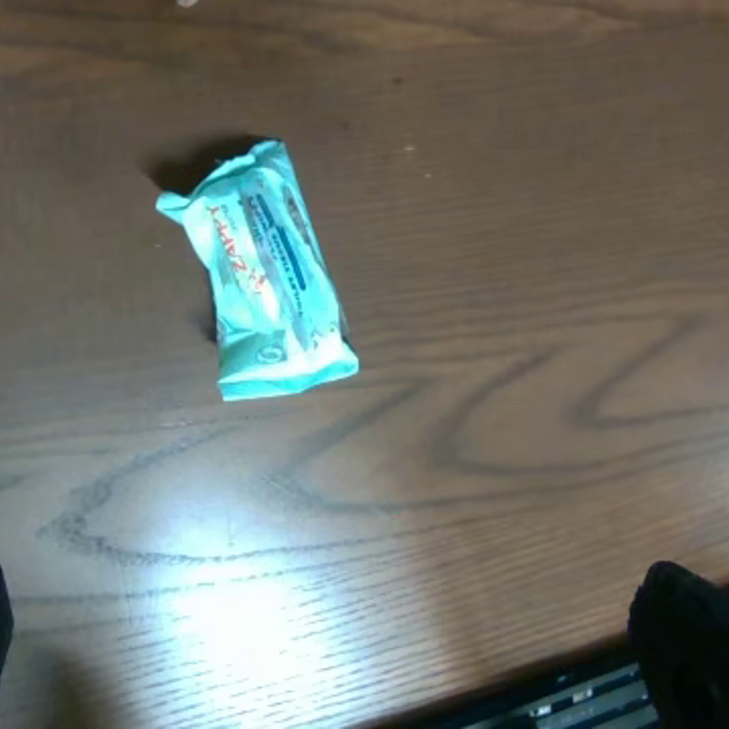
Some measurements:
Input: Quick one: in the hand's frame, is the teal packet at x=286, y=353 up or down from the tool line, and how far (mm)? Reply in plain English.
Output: The up/down move of the end effector in its own frame that lines it up with the teal packet at x=286, y=353 is 61 mm down.
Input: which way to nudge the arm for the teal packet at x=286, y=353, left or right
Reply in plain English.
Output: Measured against the claw, the teal packet at x=286, y=353 lies left.
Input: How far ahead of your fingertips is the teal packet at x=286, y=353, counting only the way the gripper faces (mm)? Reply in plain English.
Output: The axial distance from the jaws to the teal packet at x=286, y=353 is 214 mm.
